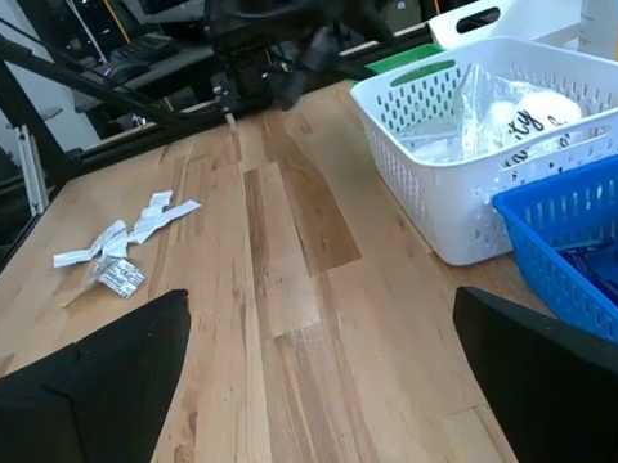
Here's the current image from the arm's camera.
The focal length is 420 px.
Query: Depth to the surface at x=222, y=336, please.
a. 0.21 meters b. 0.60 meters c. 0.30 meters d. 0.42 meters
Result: c
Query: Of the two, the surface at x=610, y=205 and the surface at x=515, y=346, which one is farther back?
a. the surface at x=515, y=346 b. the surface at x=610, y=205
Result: b
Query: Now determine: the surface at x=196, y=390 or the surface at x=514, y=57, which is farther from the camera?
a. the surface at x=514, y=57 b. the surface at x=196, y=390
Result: a
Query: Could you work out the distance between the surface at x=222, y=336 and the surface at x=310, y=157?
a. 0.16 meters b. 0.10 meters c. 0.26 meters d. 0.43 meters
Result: c
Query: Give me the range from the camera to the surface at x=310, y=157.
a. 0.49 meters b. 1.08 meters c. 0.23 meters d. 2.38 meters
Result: a
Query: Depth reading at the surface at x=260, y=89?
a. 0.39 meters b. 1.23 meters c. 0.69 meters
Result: c
